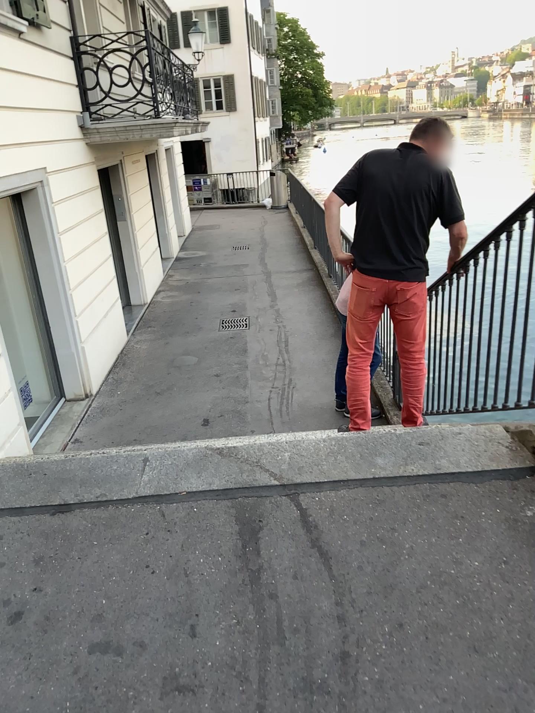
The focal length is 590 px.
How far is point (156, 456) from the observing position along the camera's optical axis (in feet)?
8.26

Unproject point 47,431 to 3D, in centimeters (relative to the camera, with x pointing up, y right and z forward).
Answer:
(-65, -185, 497)

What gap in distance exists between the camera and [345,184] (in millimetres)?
3055

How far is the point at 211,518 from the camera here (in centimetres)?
210

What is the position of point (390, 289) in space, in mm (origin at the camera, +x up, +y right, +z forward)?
(338, 633, 3094)

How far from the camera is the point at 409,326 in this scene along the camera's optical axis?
3.16 m

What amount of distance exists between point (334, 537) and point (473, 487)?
0.57 metres

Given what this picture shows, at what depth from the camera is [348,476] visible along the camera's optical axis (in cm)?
227

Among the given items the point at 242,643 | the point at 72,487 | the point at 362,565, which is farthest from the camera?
the point at 72,487

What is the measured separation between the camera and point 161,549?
197 centimetres

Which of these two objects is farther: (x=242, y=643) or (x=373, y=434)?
(x=373, y=434)

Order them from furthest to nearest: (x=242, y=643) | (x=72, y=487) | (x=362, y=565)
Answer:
(x=72, y=487), (x=362, y=565), (x=242, y=643)

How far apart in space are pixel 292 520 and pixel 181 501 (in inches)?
17.0

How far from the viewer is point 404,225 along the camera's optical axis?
2973 mm

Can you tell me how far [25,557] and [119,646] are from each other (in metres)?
0.56

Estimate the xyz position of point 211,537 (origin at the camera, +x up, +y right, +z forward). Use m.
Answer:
(-0.62, -0.19, 2.01)

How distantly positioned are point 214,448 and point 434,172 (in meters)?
1.72

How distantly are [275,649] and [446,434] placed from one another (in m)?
1.22

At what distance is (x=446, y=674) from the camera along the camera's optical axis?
4.88 feet

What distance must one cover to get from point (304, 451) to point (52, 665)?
3.87ft

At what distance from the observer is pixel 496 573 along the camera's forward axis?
1.77 metres

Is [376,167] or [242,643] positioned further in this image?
[376,167]
